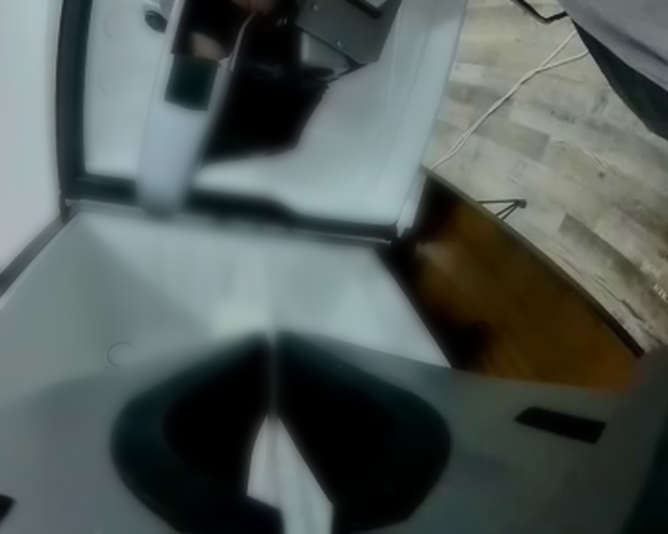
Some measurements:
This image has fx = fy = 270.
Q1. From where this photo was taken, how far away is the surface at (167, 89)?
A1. 7.9 centimetres or so.

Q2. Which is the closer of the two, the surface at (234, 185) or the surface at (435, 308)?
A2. It looks like the surface at (234, 185) is nearer.

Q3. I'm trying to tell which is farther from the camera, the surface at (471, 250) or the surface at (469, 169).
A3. I think the surface at (469, 169).

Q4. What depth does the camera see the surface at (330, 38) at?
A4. 10.3 centimetres from the camera.

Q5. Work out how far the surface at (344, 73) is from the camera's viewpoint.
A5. 12.5 centimetres or so.

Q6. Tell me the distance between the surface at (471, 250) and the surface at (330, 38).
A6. About 28.8 centimetres, straight-line.

